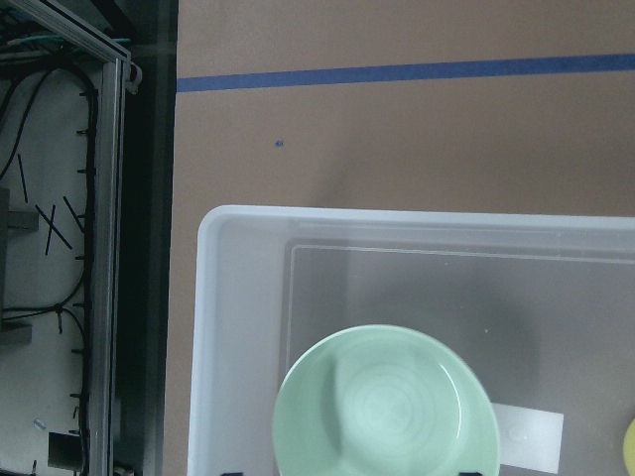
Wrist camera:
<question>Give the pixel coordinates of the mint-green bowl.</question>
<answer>387,407</answer>
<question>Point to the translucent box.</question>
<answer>397,217</answer>
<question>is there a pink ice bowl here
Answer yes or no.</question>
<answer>No</answer>
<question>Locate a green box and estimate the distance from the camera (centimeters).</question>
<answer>I can't see the green box here.</answer>
